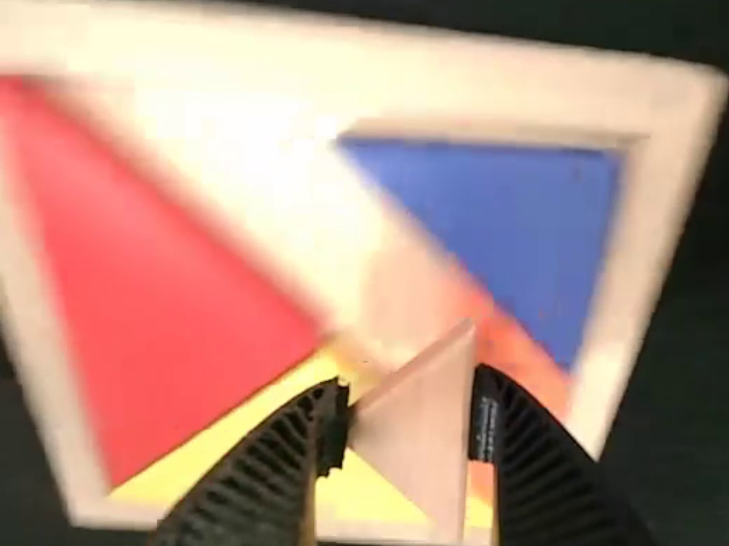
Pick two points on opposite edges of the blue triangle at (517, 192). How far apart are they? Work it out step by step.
Real span ≈ 2.8 cm
Endpoints: (455, 255), (562, 148)
Apparent span = √((562 − 455)² + (255 − 148)²) = 151 px
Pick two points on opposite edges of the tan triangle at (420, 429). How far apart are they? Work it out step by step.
Real span ≈ 2.2 cm
Endpoints: (357, 425), (467, 432)
Apparent span = √((467 − 357)² + (432 − 425)²) = 110 px
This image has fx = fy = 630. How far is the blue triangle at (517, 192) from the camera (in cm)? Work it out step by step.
Depth = focal length × real span ÷ apparent span = 630 × 2.8 ÷ 151 = 11.7 cm
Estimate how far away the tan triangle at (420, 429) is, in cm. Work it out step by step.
Depth = focal length × real span ÷ apparent span = 630 × 2.2 ÷ 110 = 12.6 cm
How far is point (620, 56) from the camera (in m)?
0.10
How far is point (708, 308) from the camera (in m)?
0.13
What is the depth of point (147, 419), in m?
0.14
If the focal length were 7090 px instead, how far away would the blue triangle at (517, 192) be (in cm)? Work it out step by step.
Depth = focal length × real span ÷ apparent span = 7090 × 2.8 ÷ 151 = 131.5 cm
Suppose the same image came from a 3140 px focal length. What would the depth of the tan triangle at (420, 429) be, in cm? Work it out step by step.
Depth = focal length × real span ÷ apparent span = 3140 × 2.2 ÷ 110 = 62.8 cm
